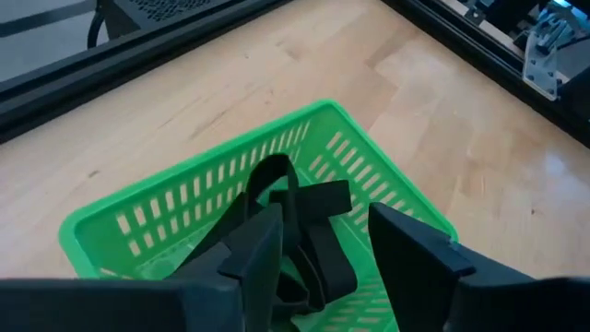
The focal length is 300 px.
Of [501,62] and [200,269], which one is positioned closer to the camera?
[200,269]

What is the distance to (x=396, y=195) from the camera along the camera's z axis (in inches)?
6.80

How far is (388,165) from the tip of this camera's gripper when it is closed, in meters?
0.076

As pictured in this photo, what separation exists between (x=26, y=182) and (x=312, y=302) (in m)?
0.165

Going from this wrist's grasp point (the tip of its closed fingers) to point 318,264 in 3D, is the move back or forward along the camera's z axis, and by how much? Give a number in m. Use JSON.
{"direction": "forward", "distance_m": 0.053}

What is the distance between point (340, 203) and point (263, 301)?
4.21 inches

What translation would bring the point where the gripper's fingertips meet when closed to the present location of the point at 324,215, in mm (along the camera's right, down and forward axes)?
(6, 8, 66)

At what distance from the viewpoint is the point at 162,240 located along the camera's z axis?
15.6 centimetres

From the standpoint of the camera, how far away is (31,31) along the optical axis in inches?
45.20

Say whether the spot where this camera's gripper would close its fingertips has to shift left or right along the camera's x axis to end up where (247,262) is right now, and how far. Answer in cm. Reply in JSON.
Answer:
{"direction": "left", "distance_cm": 2.1}

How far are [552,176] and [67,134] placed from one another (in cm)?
44.2

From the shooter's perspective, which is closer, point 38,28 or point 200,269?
point 200,269

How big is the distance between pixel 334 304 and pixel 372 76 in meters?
0.226

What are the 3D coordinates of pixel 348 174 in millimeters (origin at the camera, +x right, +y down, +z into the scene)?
(33, 4, 190)

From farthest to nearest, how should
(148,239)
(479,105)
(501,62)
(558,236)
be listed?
1. (501,62)
2. (479,105)
3. (558,236)
4. (148,239)

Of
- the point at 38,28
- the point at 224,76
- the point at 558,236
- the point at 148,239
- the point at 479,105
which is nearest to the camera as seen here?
the point at 148,239

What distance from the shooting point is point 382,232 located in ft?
0.302

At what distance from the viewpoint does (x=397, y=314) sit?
0.083 m

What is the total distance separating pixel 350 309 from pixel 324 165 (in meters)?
0.089

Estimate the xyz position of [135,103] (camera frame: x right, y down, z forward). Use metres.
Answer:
(-0.110, -0.044, 0.201)

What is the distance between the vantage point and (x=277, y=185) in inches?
6.96

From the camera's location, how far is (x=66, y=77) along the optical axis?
0.592 ft

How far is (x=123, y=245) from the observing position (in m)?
0.139

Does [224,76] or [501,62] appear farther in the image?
[501,62]

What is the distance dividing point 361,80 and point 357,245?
171 mm

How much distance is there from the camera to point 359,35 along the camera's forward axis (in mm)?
338

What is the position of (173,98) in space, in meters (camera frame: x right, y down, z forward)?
(-0.089, -0.051, 0.213)
